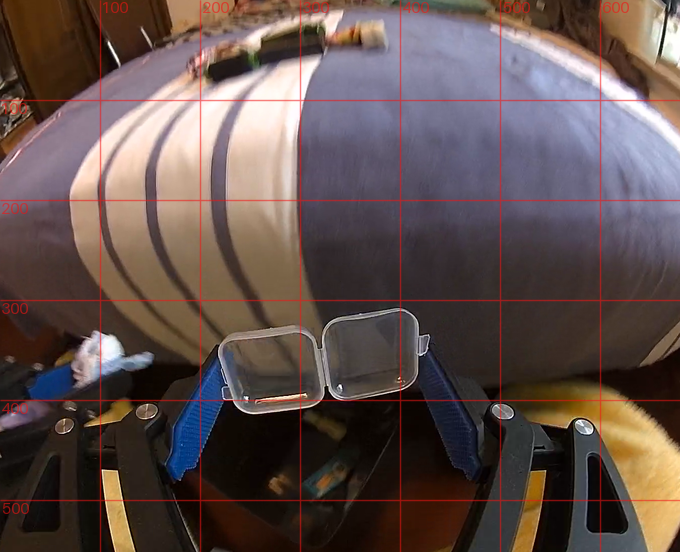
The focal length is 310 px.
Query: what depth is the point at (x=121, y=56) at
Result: 1017 mm.
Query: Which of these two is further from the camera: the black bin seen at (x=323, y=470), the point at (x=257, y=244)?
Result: The black bin seen at (x=323, y=470).
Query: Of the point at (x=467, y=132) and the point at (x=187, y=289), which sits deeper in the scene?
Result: The point at (x=187, y=289).
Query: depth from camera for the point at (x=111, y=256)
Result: 191 mm.
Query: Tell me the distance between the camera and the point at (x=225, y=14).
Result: 1348 mm.
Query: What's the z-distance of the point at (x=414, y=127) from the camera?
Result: 156 mm.
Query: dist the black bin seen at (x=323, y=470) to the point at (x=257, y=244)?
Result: 433 mm.
